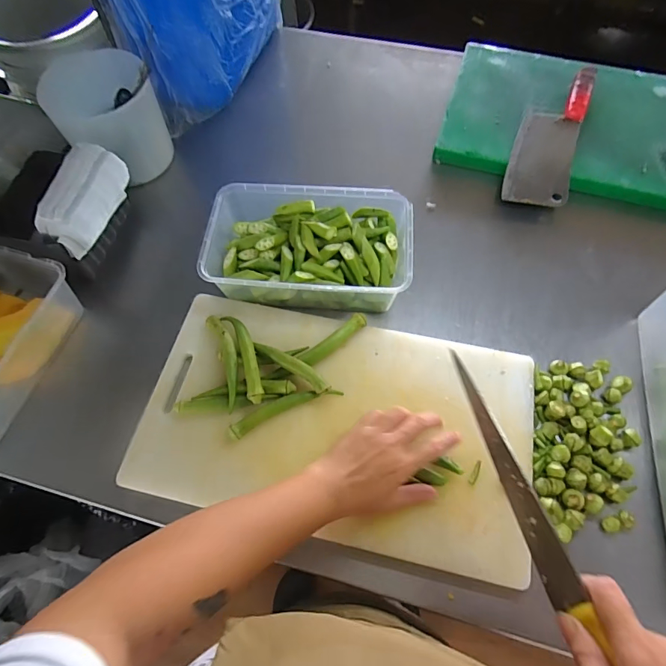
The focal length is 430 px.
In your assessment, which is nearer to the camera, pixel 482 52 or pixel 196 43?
pixel 196 43

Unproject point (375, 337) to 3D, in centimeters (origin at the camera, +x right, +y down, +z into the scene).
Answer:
(5.2, 0.6, 52.2)

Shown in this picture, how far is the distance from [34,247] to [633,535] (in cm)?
77.1

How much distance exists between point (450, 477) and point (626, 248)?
1.452 feet

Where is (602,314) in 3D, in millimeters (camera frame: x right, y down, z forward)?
(349, -24, 551)

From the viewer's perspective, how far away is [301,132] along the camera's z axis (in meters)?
0.771

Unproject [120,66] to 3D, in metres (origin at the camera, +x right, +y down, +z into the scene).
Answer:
(-0.296, -0.372, 0.592)

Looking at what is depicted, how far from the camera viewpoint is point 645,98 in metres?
0.719

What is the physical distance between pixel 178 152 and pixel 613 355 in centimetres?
71.2

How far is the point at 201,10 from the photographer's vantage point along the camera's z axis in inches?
24.37

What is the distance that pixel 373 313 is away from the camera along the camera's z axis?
0.563 m

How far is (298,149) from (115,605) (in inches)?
27.77

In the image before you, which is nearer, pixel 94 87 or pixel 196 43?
pixel 94 87

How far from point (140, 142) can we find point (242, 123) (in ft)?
0.678

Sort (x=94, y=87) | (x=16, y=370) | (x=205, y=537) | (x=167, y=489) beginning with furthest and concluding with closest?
(x=94, y=87) > (x=16, y=370) > (x=167, y=489) > (x=205, y=537)

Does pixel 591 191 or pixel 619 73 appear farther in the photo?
pixel 619 73

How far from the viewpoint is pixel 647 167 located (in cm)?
64.8

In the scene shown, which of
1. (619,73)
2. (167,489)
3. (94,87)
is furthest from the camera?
(619,73)

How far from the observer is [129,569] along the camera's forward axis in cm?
29.0

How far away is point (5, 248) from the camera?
1.701 ft

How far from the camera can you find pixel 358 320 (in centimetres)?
52.1

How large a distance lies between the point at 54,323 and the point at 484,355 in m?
0.523

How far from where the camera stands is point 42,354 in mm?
516
